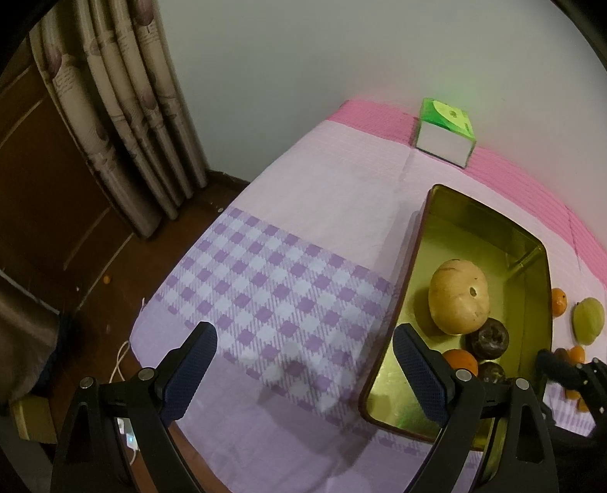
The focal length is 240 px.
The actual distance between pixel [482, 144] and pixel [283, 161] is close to 40.9 centimeters.
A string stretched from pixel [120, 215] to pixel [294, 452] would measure 97.5 centimeters.
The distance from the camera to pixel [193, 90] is 64.5 centimeters.
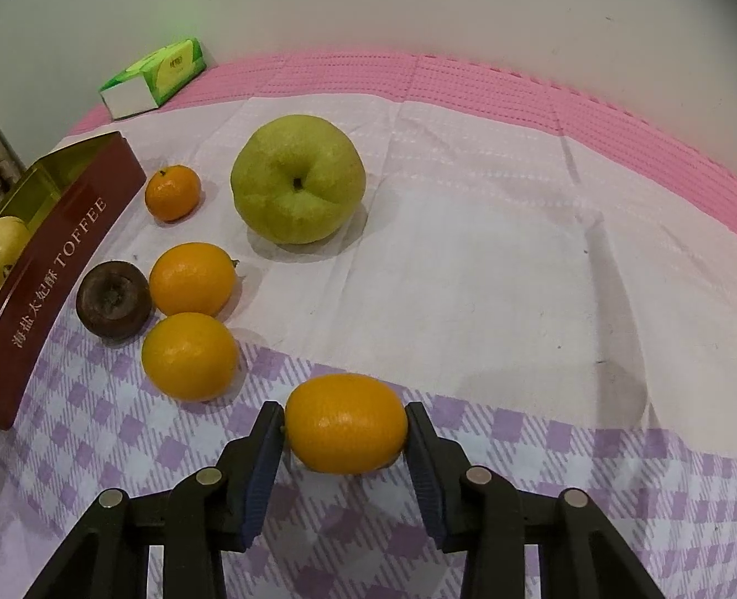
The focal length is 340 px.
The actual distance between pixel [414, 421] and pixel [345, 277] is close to 8.0 centimeters.
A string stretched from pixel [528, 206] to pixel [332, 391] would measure 16.2 centimeters.
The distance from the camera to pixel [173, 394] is 11.2 centimeters.
